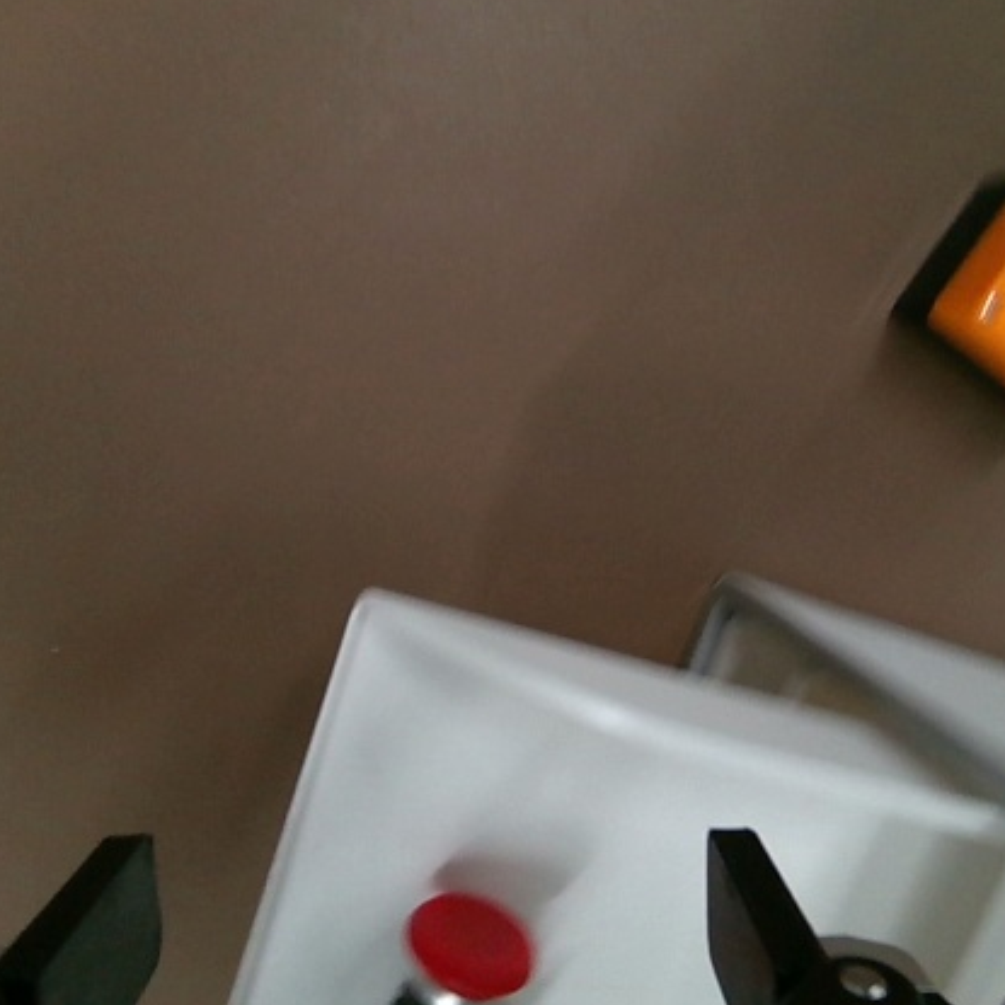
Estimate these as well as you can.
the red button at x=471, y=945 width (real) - 37 millimetres.
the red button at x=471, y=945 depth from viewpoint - 277 millimetres.
